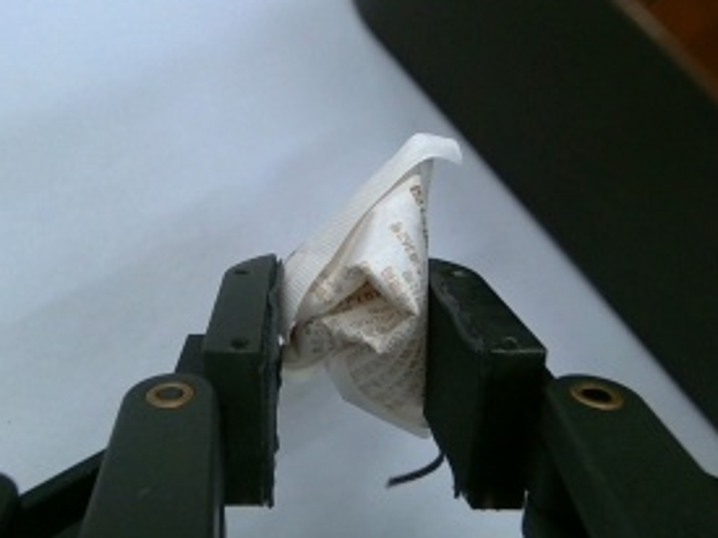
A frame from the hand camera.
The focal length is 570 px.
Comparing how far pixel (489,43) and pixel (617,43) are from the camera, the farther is pixel (489,43).
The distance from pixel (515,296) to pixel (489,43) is 2.5 inches.
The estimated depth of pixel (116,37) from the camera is 6.3 inches.
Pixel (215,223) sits 5.8 inches from the camera.
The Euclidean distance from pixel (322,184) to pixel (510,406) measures 3.7 inches.
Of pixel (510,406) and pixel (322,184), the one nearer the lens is pixel (510,406).
